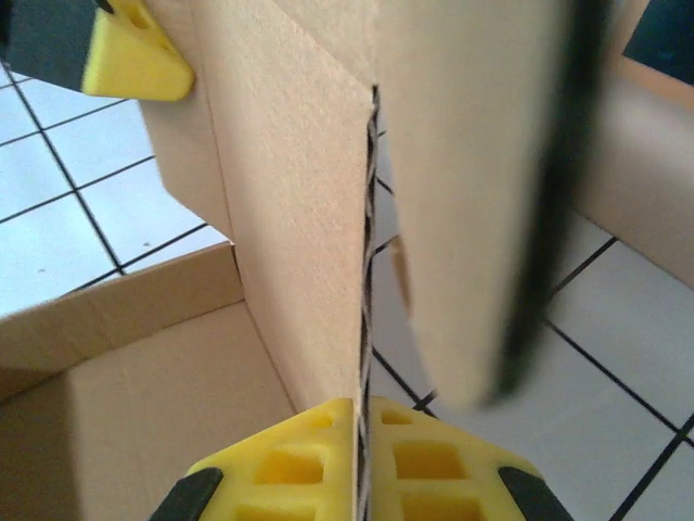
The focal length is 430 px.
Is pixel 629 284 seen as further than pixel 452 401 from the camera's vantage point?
Yes

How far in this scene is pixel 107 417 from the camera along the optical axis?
0.235m

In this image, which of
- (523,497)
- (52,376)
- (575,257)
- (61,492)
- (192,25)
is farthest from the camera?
(575,257)

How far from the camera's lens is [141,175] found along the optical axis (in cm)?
35.6

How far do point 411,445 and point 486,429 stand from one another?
18.6 centimetres

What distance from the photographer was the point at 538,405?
24.1 cm

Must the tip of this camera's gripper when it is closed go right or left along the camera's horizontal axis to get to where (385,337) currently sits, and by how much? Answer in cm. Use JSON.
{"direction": "right", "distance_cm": 2.2}

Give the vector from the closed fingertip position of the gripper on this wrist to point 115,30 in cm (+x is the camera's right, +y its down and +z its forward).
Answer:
(-8.5, -11.8, 5.9)

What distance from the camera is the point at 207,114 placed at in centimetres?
18.6

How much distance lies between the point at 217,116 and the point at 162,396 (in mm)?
159

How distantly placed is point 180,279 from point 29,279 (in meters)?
0.131

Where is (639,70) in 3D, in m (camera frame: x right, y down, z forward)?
(0.171, -0.114, 0.248)

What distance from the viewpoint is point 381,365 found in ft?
0.840

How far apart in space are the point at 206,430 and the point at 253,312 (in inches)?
2.83

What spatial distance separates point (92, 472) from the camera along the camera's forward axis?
0.717 ft

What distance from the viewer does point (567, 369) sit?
0.832 feet

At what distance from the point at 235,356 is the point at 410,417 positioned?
7.69 inches

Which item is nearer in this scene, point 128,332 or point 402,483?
point 402,483

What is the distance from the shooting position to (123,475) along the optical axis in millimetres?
218

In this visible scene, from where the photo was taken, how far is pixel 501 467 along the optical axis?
6.2 cm

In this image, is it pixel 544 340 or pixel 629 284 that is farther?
pixel 629 284

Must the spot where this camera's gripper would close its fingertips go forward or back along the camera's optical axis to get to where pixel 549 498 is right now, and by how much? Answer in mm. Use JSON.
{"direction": "back", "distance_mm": 38}

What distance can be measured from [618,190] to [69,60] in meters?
0.322

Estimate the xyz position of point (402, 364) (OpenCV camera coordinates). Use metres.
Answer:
(0.034, 0.059, 0.256)

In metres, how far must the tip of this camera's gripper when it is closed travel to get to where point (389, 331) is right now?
0.178

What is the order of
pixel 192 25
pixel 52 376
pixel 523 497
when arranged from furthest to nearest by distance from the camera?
pixel 52 376 → pixel 192 25 → pixel 523 497

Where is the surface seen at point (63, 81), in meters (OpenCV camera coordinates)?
(-0.110, -0.071, 0.165)
